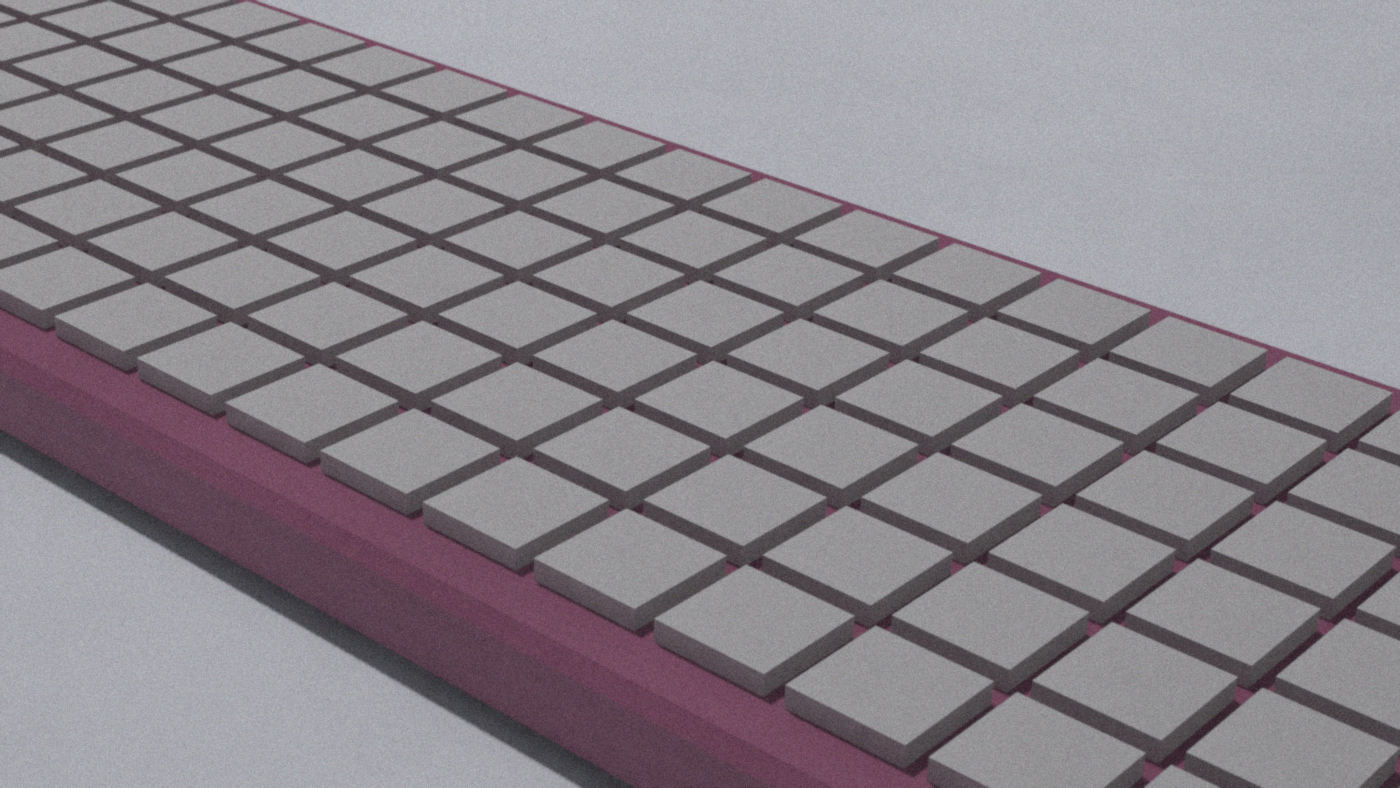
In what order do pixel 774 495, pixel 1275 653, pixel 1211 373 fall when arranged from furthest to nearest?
pixel 1211 373, pixel 774 495, pixel 1275 653

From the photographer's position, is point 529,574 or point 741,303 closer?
point 529,574

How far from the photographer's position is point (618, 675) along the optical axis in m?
0.25

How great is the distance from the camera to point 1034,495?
0.934 ft

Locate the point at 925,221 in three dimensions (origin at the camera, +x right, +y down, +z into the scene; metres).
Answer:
(0.040, -0.030, 0.406)

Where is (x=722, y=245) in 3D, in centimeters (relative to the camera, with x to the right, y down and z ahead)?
(0.3, -2.3, 35.2)

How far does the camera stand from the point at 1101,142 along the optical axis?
443mm

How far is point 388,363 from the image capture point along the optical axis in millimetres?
313

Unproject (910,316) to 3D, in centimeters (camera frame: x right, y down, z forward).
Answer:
(3.0, -1.1, 33.0)

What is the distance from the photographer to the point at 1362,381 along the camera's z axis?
1.057 feet

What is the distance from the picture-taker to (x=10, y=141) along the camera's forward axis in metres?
0.38

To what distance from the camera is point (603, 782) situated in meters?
0.26

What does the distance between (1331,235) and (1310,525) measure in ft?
0.45

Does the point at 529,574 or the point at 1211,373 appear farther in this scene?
the point at 1211,373

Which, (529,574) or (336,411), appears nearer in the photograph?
(529,574)

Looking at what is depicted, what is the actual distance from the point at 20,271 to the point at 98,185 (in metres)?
0.03

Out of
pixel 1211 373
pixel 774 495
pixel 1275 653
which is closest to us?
pixel 1275 653

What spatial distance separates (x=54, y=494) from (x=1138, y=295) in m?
0.18

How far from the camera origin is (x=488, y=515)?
0.909ft

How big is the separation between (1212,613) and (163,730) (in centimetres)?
12.1

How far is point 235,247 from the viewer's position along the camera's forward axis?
349mm

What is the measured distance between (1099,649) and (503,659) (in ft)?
0.22

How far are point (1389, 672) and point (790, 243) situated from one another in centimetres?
13.6
